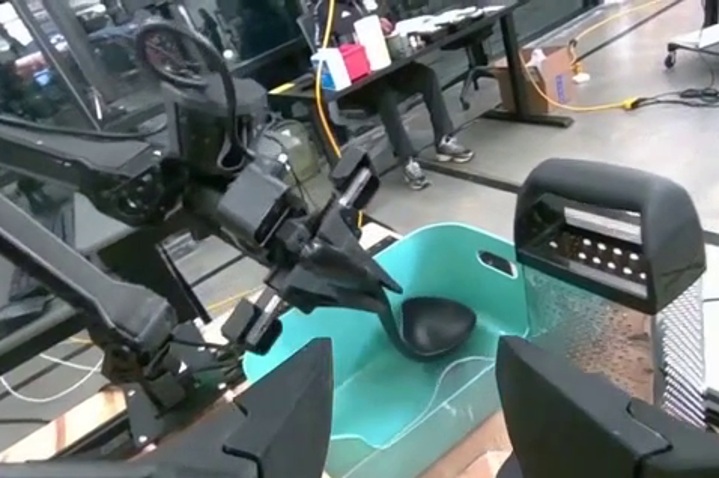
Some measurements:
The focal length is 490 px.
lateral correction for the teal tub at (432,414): right
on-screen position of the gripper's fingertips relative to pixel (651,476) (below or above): above
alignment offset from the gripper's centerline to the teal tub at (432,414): right by 3.5 cm / down by 19.8 cm
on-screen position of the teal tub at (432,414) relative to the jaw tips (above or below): below
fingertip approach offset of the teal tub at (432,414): 24.1 cm
